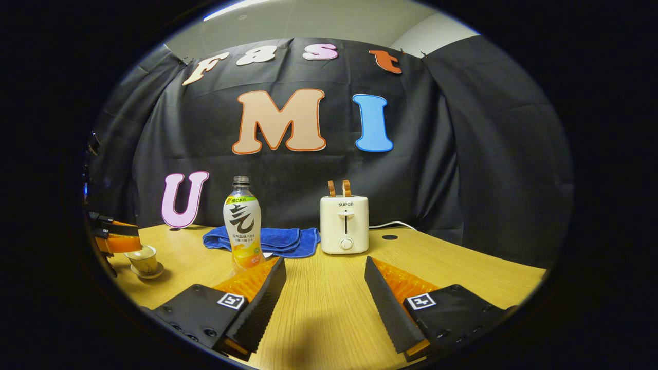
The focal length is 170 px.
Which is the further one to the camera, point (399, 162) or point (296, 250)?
point (399, 162)

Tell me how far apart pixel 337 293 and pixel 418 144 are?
0.777 meters

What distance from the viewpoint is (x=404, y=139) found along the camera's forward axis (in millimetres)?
708

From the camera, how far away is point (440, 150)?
678 mm

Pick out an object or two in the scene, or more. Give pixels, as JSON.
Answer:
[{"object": "light wooden table", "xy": [462, 272]}]

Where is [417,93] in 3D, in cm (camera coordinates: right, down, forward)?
(51.2, -63.3, 71.4)

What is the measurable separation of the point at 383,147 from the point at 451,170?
38.4 centimetres

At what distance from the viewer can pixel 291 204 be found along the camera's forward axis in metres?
0.698

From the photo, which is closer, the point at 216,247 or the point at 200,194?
the point at 216,247

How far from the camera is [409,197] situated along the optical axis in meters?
0.711

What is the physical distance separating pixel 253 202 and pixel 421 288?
27.4 cm

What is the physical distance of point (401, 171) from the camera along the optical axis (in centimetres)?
70.3

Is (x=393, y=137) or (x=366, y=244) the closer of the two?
(x=366, y=244)

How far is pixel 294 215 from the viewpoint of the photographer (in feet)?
2.291

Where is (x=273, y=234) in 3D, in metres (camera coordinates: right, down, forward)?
(-0.183, 0.169, 0.502)

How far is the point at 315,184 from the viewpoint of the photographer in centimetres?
69.8

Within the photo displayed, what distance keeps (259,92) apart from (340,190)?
63.8 centimetres

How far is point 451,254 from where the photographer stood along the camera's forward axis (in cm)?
32.7
